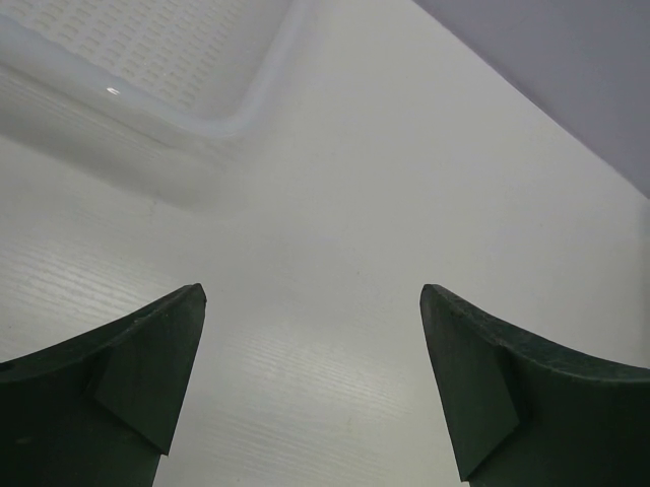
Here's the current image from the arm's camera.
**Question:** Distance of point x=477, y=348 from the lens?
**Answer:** Depth: 3.8 inches.

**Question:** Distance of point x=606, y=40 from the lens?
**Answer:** Depth: 19.4 inches.

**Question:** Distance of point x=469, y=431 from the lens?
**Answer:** Depth: 4.1 inches.

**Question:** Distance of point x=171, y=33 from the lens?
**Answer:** Depth: 13.7 inches.

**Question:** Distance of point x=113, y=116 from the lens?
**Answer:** Depth: 11.9 inches.

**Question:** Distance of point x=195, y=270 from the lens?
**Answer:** Depth: 12.2 inches.

